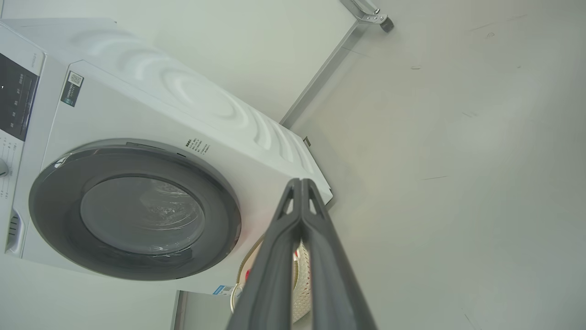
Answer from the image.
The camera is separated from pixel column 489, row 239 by 36.7 cm.
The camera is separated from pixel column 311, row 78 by 103.8 cm.
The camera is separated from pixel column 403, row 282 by 45.2 cm.
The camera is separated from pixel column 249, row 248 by 70.7 cm.
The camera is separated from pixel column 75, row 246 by 55.9 cm.
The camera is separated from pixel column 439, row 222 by 44.5 cm.
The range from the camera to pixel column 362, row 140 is 74.3 cm.
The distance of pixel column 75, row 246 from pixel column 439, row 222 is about 86.7 cm.
